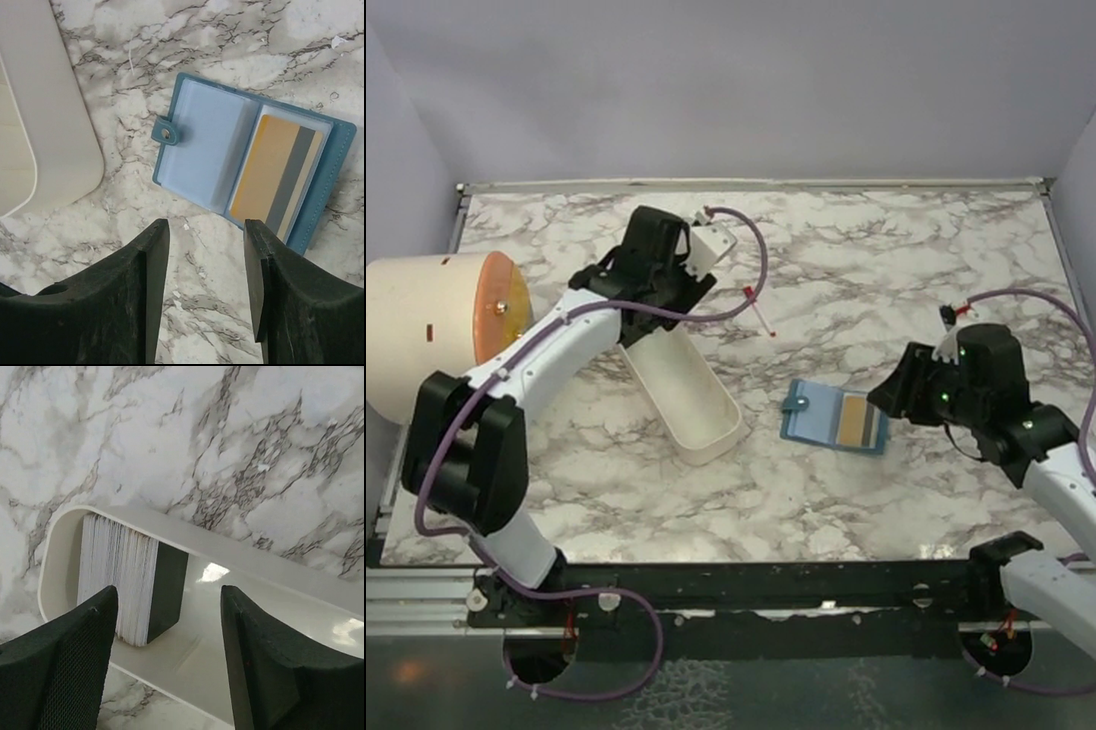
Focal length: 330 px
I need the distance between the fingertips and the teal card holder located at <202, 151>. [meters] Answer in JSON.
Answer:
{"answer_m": 0.131}
